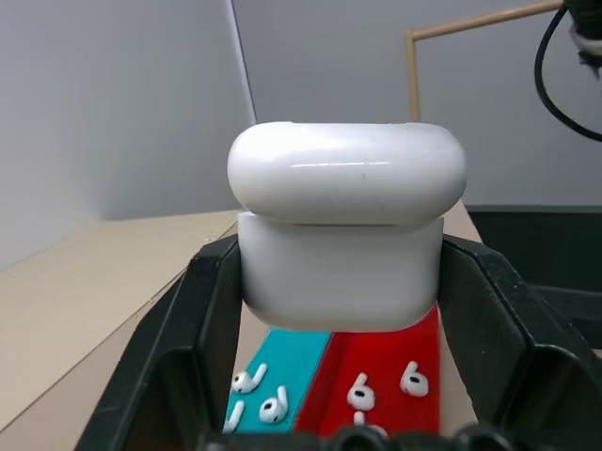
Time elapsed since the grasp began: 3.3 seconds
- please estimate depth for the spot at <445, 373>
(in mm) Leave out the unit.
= 258
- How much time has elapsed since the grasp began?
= The time elapsed since the grasp began is 3.3 seconds.
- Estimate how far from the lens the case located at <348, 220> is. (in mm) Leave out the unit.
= 77
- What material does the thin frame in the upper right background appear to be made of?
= Wood
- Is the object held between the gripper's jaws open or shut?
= Slightly open
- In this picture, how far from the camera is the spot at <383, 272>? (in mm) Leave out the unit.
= 84
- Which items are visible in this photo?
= The photo shows a white case held by black gripper jaws, several white earbuds on teal and red surfaces, a thin tan frame and a black cable.
